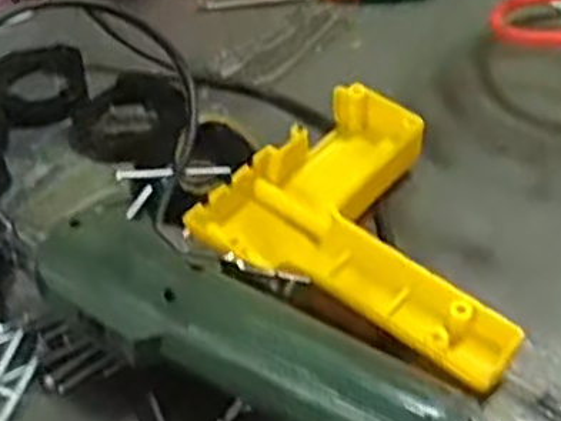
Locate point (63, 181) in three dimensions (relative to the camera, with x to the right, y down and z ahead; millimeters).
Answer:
(-108, -14, 465)

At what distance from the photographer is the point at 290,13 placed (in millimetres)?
564

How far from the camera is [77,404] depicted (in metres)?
0.374

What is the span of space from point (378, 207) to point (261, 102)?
103 mm

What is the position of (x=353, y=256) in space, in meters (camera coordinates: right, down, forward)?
(0.032, 0.020, 0.402)

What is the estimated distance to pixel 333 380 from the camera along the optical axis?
0.335 metres

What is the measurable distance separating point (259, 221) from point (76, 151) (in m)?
0.115

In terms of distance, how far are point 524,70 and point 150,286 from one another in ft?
0.889

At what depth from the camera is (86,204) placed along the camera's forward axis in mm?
451

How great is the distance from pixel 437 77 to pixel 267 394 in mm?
246

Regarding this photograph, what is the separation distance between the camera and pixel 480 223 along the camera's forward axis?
43.6 cm

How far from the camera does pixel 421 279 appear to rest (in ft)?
1.262

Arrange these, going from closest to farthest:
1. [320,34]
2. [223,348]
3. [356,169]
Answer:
[223,348] → [356,169] → [320,34]

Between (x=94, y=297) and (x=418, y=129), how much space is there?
0.579 feet

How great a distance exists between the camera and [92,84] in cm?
52.2

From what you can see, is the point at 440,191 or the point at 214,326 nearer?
the point at 214,326

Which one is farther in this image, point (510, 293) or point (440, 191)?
point (440, 191)

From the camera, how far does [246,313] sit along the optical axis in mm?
352

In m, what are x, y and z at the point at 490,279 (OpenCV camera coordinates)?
(0.096, 0.031, 0.413)

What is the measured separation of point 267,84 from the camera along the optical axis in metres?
0.516

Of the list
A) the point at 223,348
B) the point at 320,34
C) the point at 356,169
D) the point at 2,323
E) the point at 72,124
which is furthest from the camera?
the point at 320,34

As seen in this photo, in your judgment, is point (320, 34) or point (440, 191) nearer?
point (440, 191)
